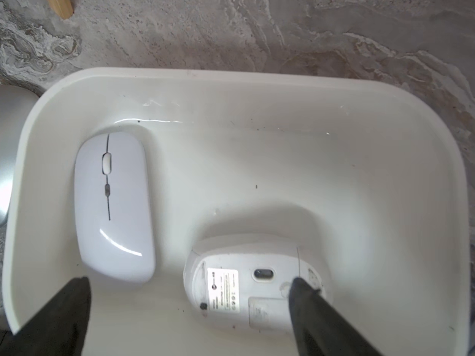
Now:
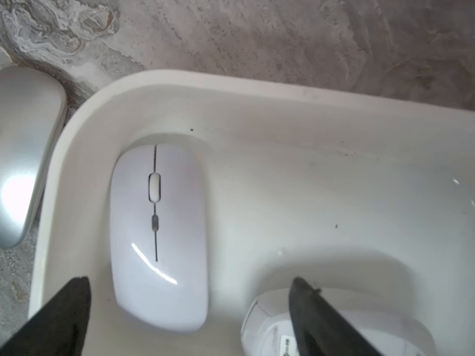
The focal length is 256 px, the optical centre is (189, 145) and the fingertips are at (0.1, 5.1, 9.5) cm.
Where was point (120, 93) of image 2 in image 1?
[66, 86]
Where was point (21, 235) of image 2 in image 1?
[6, 215]
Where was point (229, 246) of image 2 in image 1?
[173, 211]
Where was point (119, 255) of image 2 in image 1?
[82, 225]
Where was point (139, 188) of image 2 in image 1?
[95, 165]
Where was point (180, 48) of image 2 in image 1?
[128, 62]
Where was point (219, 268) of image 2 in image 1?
[165, 230]
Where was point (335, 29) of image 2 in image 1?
[242, 37]
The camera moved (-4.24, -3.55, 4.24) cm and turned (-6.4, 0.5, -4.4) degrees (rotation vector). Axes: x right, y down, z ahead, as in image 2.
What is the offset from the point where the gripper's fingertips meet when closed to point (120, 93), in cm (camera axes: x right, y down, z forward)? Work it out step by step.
In image 1: (66, 86)
Lens distortion: small
Without the rotation = (66, 86) rotated by (6.4, -0.5, 4.4) degrees = (65, 45)
Disparity in x = 65 - 120 = -55 px
Pixels from centre = 65 - 189 = -124 px
Depth = (focal length * move right - pixels from centre * move ahead) / disparity = (256 * (-4.24) - (-124) * 4.24) / (-55) = (-1085.44 - (-525.76)) / (-55) = -559.68 / (-55) = 10.2 cm
Right of the camera = (x - centre x) * depth / focal length = (120 - 189) * 10.2 / 256 = -2.7 cm
Down from the camera = (y - centre y) * depth / focal length = (93 - 145) * 10.2 / 256 = -2.1 cm
Offset = (right, down, depth) - fingertips = (-2.7, -2.1, 10.2) - (0.1, 5.1, 9.5) = (-2.8, -7.2, 0.7) cm
Would closing now pinch that exact spot? no
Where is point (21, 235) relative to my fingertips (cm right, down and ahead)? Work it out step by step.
In image 1: (6, 215)
Lens distortion: small
Without the rotation = (6, 215) rotated by (6.4, -0.5, 4.4) degrees = (3, 171)
Disparity in y = 171 - 235 = -64 px
Pixels from centre = 171 - 145 = 26 px
Depth = (focal length * move down - pixels from centre * move ahead) / disparity = (256 * (-3.55) - 26 * 4.24) / (-64) = (-908.8 - 110.24) / (-64) = -1019.04 / (-64) = 15.9 cm
Right of the camera ~ -10.4 cm
Down from the camera ~ 5.2 cm
Offset = (right, down, depth) - fingertips = (-10.4, 5.2, 15.9) - (0.1, 5.1, 9.5) = (-10.5, 0.1, 6.4) cm
Would closing now pinch that exact spot? no
